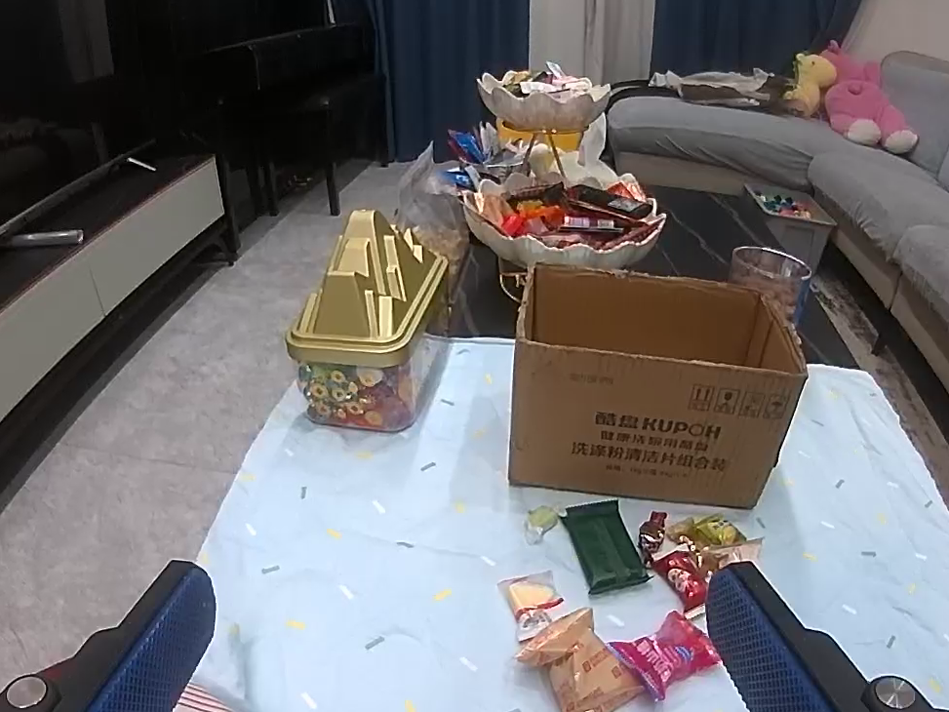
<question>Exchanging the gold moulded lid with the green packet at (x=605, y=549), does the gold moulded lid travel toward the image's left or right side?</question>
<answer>right</answer>
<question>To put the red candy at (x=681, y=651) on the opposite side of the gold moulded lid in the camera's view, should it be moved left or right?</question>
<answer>left</answer>
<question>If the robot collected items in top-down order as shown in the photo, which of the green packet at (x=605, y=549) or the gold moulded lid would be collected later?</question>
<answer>the green packet</answer>
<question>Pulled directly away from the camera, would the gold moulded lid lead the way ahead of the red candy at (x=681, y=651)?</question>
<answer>yes</answer>
